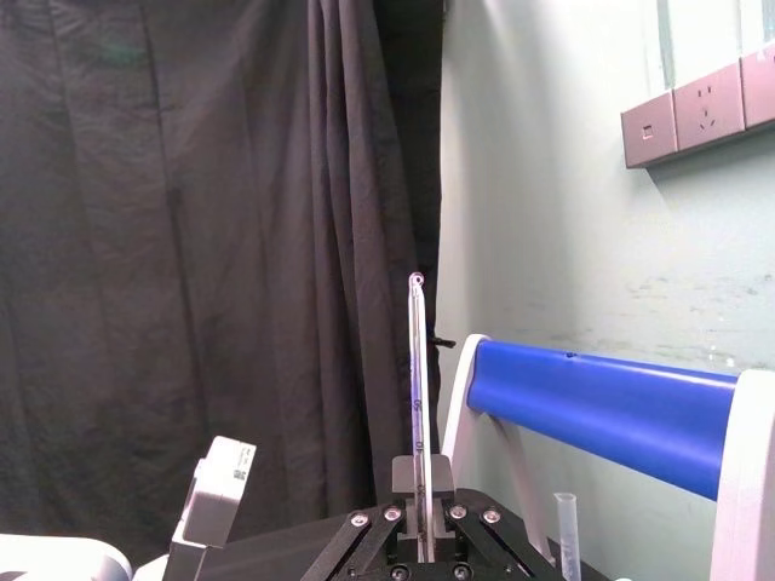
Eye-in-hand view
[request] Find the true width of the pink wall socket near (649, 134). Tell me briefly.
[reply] About 3.0 in across.
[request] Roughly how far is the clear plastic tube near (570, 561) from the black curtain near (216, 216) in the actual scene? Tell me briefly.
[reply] roughly 38.0 in
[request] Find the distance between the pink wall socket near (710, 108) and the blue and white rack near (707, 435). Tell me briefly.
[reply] ~19.9 in
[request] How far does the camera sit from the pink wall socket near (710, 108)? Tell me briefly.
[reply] Estimated at 23.4 in.
